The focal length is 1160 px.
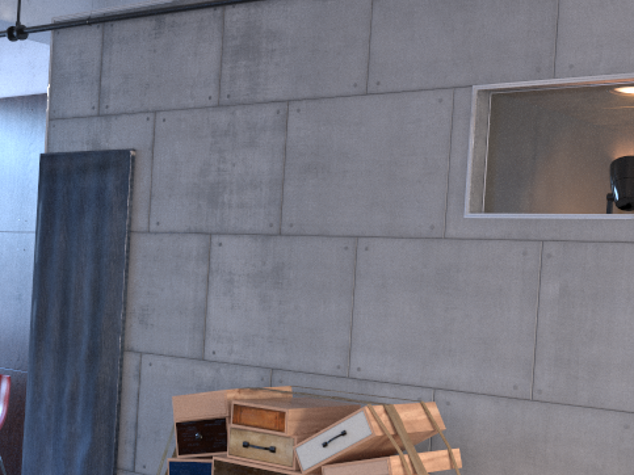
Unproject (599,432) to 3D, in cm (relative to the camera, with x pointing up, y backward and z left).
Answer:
(-82, -487, -118)

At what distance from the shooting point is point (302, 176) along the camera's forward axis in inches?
236

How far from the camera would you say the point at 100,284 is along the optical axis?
6.85 meters

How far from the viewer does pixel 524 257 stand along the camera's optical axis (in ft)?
16.9

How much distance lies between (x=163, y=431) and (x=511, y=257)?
2.38m

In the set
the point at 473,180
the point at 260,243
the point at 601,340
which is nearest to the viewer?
the point at 601,340

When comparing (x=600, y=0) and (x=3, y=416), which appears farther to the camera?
(x=3, y=416)

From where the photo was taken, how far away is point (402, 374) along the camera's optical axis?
5.51 m

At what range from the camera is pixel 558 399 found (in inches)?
197

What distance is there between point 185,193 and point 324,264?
1086mm

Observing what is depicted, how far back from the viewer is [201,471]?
5.34 m

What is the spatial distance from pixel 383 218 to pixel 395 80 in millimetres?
661

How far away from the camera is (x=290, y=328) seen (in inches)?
235

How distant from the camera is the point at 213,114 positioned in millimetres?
6417

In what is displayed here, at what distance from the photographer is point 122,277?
675 cm

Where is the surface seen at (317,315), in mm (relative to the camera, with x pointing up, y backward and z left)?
(-395, -5854, 1)

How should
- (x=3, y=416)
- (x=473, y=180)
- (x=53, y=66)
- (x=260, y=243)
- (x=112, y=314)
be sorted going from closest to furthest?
1. (x=473, y=180)
2. (x=260, y=243)
3. (x=112, y=314)
4. (x=53, y=66)
5. (x=3, y=416)

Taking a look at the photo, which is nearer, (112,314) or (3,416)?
(112,314)

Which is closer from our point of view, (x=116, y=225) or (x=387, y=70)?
(x=387, y=70)

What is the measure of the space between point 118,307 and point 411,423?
2484mm

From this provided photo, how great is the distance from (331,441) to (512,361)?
36.9 inches

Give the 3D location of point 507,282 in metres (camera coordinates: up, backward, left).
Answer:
(-0.20, -5.19, -0.84)

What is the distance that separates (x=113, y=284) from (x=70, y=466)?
3.80ft
